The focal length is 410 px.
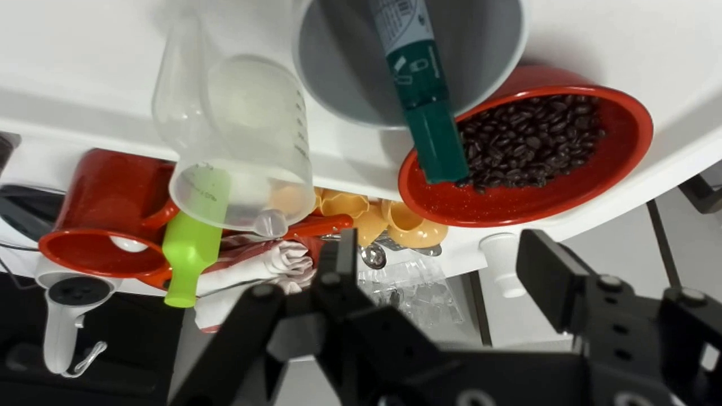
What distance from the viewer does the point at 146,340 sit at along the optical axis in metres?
0.991

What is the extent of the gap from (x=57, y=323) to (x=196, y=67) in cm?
44.9

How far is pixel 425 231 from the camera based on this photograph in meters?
0.404

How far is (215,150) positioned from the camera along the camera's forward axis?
0.188 m

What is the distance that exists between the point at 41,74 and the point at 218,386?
0.865ft

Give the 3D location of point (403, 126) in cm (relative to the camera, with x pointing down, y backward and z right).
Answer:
(-3.2, -17.2, 1.8)

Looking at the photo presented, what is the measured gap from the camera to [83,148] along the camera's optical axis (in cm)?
31.5

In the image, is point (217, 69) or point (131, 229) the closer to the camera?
point (217, 69)

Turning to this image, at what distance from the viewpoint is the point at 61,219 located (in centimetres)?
28.4

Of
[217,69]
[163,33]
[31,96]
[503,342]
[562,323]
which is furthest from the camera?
[503,342]

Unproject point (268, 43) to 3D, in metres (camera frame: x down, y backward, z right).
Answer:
(-0.092, -0.238, -0.053)

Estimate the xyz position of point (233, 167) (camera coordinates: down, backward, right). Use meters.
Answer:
(-0.017, -0.198, -0.061)

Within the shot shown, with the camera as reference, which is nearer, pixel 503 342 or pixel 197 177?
pixel 197 177

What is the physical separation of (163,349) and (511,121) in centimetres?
107.2

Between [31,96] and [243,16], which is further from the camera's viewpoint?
[31,96]

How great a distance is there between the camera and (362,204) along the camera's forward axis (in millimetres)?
365

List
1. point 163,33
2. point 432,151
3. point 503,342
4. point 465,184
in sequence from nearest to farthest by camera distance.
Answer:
point 432,151 → point 163,33 → point 465,184 → point 503,342

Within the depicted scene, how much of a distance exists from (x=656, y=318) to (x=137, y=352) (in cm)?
108.3

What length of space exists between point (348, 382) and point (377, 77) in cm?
12.4

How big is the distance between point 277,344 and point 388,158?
0.835 feet

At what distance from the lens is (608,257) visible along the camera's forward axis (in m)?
0.975

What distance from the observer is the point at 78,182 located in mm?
297

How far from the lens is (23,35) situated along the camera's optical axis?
0.760ft
